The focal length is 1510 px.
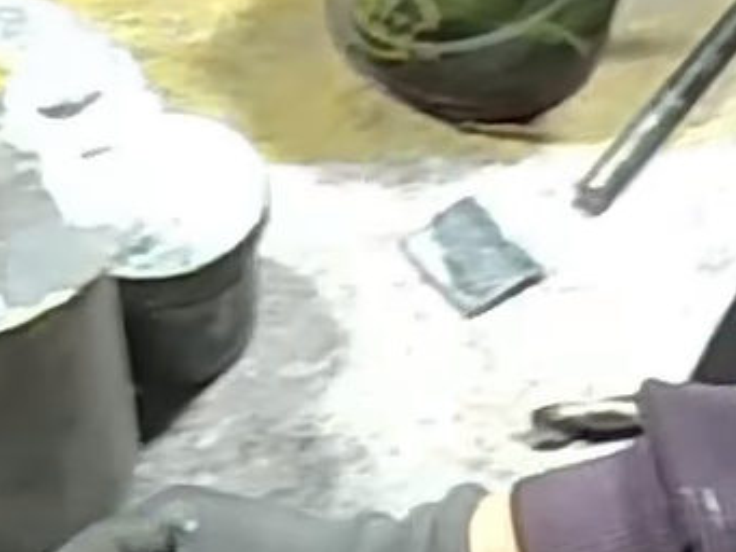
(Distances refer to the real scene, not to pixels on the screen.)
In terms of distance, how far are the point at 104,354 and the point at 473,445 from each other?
20.1 centimetres

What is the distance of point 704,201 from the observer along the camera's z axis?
0.774 m

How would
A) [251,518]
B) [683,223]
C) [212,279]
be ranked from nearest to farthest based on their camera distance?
[251,518], [212,279], [683,223]

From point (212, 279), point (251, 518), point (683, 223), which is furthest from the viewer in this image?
point (683, 223)

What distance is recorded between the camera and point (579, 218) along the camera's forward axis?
0.768 metres

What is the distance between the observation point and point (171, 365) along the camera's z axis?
2.236 feet

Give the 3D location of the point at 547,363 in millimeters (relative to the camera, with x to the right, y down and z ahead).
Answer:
(85, 42, 715)

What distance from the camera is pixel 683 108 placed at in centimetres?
80.1

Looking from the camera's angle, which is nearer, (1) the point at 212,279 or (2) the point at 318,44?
(1) the point at 212,279

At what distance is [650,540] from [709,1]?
564mm

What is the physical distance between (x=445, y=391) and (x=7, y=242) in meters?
0.279

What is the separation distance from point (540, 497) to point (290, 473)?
301 millimetres

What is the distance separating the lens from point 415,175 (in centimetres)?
78.1

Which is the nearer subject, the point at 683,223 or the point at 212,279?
the point at 212,279

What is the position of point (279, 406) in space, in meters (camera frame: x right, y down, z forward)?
(-0.041, 0.060, 0.694)

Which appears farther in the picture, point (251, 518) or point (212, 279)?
point (212, 279)

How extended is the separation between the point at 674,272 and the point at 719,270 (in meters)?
0.023

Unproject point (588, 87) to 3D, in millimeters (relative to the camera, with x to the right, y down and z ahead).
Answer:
(118, -101, 816)

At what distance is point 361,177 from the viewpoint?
2.570 feet

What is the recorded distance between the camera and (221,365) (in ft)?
2.274

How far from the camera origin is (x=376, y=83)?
2.626 feet

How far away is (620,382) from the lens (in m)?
0.705

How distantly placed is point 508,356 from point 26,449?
0.247 meters
